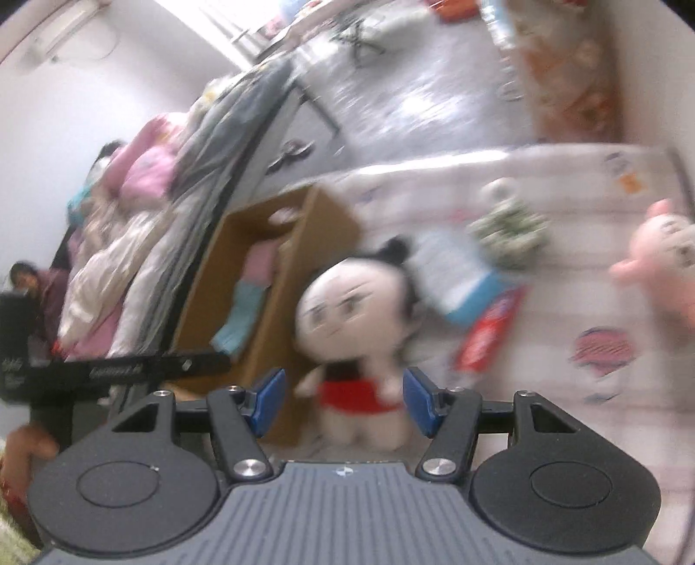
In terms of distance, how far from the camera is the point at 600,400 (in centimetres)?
22.8

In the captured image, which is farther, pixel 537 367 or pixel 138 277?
pixel 138 277

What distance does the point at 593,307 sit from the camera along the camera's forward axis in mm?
262

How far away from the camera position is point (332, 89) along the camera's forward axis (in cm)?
178.1

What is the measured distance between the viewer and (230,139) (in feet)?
3.138

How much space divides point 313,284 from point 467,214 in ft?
0.720

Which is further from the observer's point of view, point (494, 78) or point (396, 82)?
point (396, 82)

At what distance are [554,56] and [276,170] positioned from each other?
1.557m

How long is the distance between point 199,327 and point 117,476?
22.69 inches

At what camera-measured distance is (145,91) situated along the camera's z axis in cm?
215.6

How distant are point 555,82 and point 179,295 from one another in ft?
3.636

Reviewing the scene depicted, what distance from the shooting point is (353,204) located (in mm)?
544

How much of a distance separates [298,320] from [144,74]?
10.908 feet

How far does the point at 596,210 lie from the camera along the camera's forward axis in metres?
0.285

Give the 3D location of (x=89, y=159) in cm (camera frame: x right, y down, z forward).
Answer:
(-213.5, -114.6, 188.3)

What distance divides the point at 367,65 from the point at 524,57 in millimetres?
1568

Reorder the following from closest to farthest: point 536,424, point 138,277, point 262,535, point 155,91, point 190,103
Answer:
point 262,535 < point 536,424 < point 138,277 < point 155,91 < point 190,103

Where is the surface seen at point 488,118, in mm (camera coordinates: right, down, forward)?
(513, -645, 964)

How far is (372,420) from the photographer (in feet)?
1.049

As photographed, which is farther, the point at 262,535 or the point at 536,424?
the point at 536,424

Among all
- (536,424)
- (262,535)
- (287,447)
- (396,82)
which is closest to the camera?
(262,535)

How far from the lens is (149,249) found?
0.834 meters

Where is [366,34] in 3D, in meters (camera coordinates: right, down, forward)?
(0.159, -2.015, 1.878)
